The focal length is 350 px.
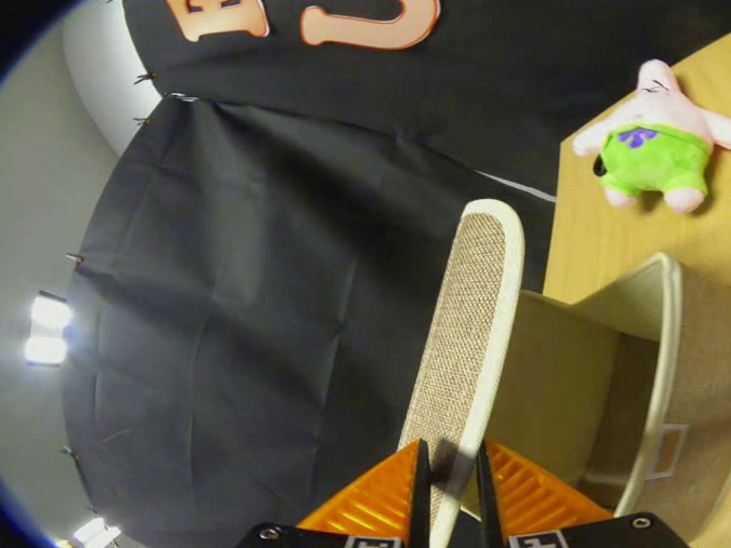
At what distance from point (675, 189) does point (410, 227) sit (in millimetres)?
723

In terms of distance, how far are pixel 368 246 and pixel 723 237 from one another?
78.8cm

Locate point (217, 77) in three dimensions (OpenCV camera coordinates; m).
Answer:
(-0.508, -0.697, 0.877)

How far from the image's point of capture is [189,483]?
77.1cm

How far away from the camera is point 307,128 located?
96.4cm

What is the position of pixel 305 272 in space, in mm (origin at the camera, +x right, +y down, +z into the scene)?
(-156, -4, 905)

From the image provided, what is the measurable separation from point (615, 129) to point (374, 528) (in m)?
0.458

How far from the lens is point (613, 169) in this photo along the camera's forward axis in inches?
12.69

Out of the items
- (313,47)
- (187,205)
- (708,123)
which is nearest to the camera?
(708,123)

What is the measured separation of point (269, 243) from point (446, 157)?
1.850 feet

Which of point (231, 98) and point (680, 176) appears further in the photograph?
point (231, 98)

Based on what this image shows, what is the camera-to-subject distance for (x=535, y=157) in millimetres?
818

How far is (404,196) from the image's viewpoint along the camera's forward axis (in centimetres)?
94.2

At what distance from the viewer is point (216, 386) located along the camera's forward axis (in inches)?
32.98

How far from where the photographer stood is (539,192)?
948 mm

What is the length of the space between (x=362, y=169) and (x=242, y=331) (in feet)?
1.925

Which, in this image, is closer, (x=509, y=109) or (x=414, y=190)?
(x=509, y=109)

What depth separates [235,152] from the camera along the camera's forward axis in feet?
3.138

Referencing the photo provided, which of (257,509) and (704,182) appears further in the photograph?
(257,509)

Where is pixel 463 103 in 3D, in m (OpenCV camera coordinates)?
(0.207, -0.474, 0.735)

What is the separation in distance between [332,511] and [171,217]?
1042 mm

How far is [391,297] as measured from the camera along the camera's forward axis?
900mm

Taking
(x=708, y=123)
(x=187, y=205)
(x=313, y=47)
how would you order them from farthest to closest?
1. (x=187, y=205)
2. (x=313, y=47)
3. (x=708, y=123)
